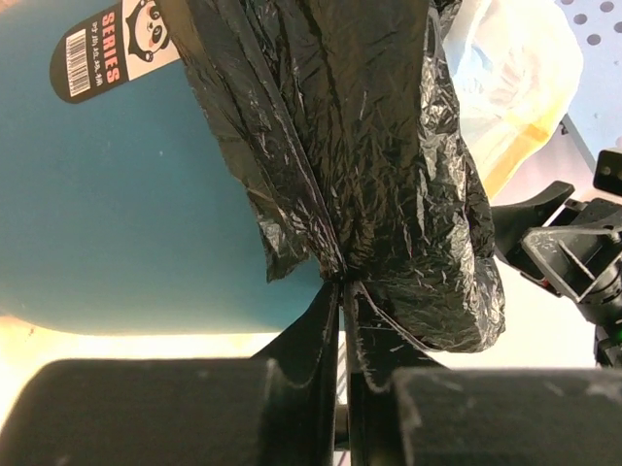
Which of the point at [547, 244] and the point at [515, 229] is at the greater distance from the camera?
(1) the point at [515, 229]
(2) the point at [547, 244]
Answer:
(1) the point at [515, 229]
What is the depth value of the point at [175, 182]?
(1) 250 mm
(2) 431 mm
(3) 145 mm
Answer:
(3) 145 mm
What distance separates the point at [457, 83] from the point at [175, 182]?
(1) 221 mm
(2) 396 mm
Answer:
(2) 396 mm
